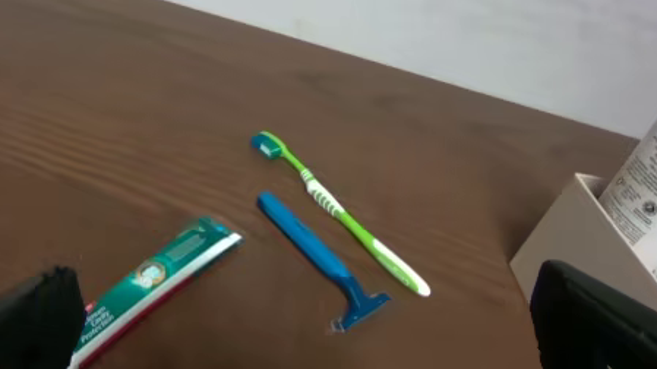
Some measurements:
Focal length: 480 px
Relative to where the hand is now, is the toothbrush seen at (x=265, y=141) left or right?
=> Left.
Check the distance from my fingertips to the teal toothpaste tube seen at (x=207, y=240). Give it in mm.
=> 211 mm.
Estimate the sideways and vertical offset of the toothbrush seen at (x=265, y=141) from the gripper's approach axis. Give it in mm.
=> 26 mm to the left, then 120 mm down.
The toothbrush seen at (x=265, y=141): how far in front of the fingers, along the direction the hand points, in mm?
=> 280 mm.
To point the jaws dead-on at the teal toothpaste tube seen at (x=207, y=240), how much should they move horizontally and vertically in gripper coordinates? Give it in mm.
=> 55 mm to the left, then 125 mm down.
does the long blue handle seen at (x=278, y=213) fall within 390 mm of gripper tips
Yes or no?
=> Yes.
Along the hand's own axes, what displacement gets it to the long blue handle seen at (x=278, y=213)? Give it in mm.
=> 12 mm to the left, then 132 mm down, then 199 mm forward.
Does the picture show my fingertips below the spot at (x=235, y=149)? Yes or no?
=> Yes.
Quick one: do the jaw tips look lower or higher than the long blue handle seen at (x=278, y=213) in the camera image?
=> Lower.
